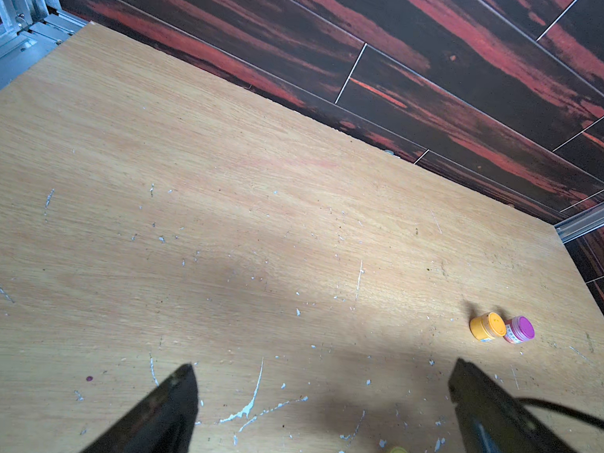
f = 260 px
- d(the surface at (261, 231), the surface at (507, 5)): 43.4 cm
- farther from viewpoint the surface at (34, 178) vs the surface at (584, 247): The surface at (584, 247)
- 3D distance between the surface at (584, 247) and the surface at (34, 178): 107.2 cm
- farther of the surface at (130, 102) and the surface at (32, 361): The surface at (130, 102)
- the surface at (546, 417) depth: 35.2 cm
